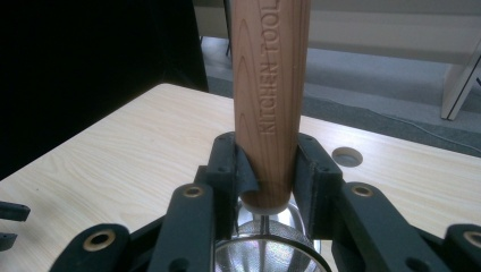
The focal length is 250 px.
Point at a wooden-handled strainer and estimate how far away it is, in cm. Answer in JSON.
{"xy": [271, 96], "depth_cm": 8.1}
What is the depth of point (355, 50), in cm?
149.5
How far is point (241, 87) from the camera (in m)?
0.083
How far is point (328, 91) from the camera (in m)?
1.887
